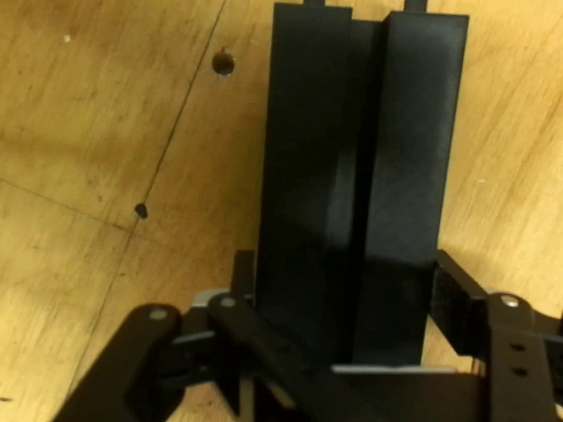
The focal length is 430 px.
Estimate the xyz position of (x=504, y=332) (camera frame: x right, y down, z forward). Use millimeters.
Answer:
(51, 28, 102)

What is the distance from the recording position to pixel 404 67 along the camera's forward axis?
0.143m

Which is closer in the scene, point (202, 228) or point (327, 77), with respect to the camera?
point (327, 77)

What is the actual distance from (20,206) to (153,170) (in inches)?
2.29

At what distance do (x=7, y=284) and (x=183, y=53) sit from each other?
4.85 inches

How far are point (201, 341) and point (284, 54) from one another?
0.092 m

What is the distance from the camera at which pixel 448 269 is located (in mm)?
148

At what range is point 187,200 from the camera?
0.180m

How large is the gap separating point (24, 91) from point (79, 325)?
0.332 feet

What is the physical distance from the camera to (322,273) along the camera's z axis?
0.154m

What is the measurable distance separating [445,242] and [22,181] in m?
0.180

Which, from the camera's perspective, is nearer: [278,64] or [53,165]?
[278,64]

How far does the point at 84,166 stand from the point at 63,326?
0.070 m

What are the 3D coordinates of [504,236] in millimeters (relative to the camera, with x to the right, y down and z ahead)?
(94, 11, 188)

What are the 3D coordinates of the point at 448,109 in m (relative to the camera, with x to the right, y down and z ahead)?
(0.055, -0.034, 0.146)

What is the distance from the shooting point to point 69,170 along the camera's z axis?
177mm

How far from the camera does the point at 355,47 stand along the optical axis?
0.151 meters

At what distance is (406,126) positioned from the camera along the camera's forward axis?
146 millimetres

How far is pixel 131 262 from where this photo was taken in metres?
0.180

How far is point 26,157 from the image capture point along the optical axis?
0.175 meters

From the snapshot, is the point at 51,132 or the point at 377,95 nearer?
the point at 377,95
